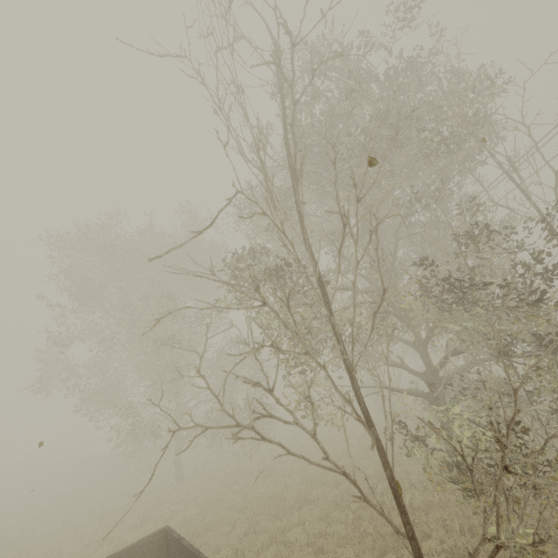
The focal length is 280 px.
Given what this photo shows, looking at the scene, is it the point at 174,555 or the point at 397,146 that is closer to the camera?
the point at 174,555

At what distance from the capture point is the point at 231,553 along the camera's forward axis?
9.27m

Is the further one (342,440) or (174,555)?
(342,440)

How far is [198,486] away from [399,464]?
1134cm

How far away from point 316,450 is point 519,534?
46.6 ft

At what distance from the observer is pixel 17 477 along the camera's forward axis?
28953 millimetres

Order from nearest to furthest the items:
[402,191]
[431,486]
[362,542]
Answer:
[362,542] < [431,486] < [402,191]

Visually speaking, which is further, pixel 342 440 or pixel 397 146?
pixel 342 440

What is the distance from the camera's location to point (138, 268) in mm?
18141

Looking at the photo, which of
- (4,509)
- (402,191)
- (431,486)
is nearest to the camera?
(431,486)

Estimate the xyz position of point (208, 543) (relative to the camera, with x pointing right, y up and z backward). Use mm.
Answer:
(-2651, -9996, -10539)

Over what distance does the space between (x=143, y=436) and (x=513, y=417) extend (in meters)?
15.4

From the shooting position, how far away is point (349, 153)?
33.4 feet

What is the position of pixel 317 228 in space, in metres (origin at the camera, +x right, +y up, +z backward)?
(1.66, 2.15, -11.97)

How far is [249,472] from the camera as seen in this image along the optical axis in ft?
54.8

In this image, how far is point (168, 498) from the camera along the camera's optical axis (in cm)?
1556

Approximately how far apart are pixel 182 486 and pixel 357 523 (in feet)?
37.9

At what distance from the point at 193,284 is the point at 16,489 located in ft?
94.1

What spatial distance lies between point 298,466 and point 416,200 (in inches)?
572

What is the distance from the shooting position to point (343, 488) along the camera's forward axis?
39.6 ft

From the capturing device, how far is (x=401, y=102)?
37.0ft

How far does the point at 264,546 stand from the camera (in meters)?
9.29

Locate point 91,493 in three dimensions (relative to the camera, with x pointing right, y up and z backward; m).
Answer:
(-13.34, -15.20, -19.81)
